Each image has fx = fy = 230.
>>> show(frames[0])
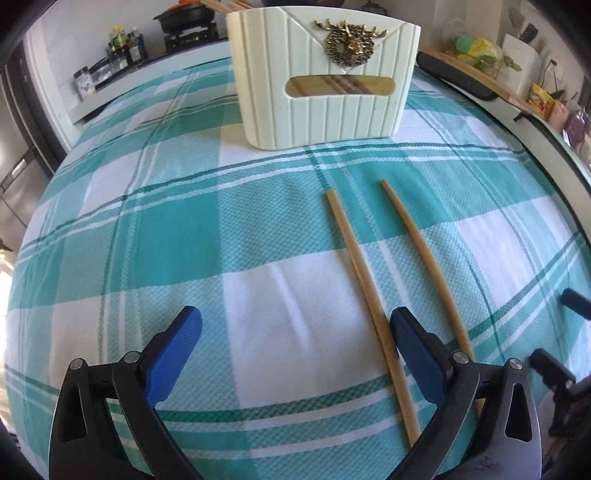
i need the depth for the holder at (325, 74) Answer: 13.4 centimeters
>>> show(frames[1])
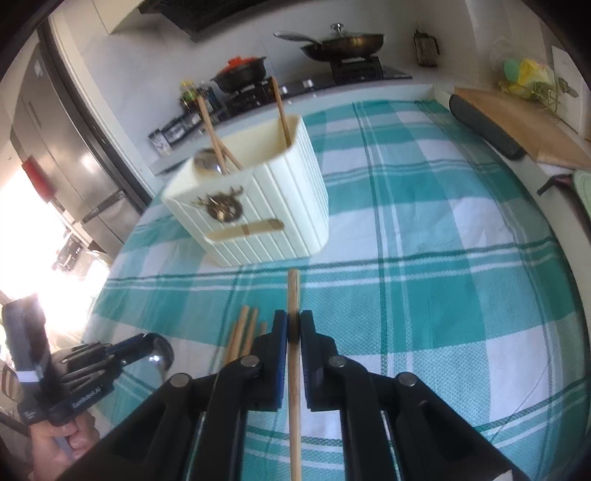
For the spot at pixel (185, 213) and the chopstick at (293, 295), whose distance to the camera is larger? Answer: the spot at pixel (185, 213)
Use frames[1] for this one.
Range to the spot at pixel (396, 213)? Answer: 25.1 centimeters
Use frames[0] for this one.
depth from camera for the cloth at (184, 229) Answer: 14.5 centimeters
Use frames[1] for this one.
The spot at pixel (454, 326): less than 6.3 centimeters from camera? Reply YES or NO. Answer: NO
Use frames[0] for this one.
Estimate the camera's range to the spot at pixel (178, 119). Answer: 24.0 centimeters
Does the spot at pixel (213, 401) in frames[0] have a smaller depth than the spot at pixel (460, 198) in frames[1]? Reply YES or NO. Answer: YES
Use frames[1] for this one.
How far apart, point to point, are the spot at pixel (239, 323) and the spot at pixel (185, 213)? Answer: 13.1 centimeters
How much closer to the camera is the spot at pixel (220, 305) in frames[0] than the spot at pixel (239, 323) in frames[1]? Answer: 11.5 centimeters
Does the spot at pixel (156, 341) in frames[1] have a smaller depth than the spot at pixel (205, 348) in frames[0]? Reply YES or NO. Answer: NO
